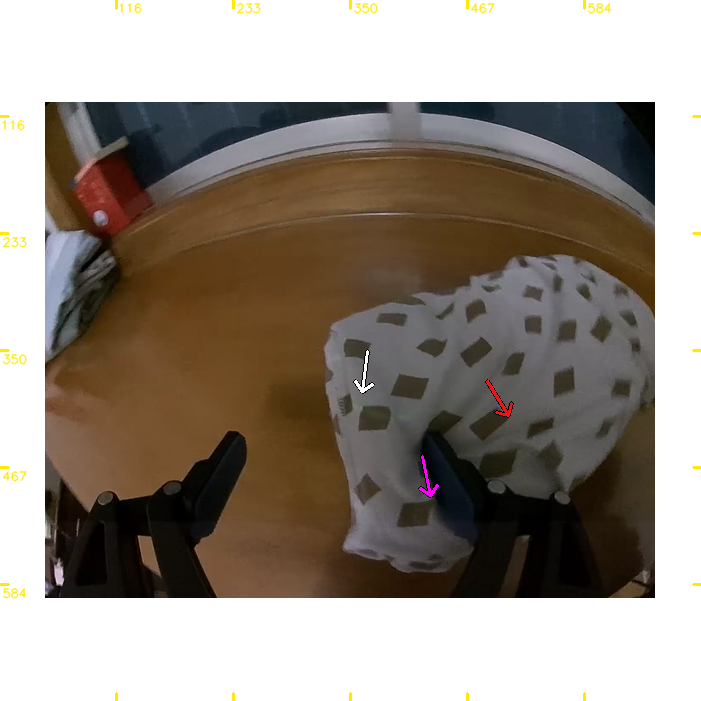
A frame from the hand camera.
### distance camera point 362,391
11.3 cm.

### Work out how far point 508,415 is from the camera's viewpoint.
10.9 cm.

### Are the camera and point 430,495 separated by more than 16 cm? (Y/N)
N.

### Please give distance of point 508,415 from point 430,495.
5.7 cm.

